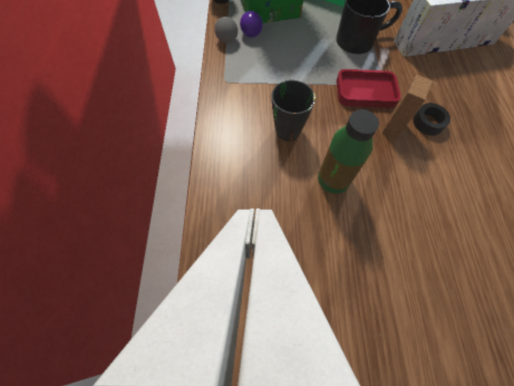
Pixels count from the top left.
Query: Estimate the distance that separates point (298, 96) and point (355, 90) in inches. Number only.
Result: 5
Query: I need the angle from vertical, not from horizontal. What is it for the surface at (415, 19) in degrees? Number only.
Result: 1
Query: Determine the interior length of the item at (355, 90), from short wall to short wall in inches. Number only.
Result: 3
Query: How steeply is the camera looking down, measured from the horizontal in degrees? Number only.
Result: 66
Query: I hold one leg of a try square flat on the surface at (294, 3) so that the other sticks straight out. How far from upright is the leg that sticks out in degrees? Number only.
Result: 90
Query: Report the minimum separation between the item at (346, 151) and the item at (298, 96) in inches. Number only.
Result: 2
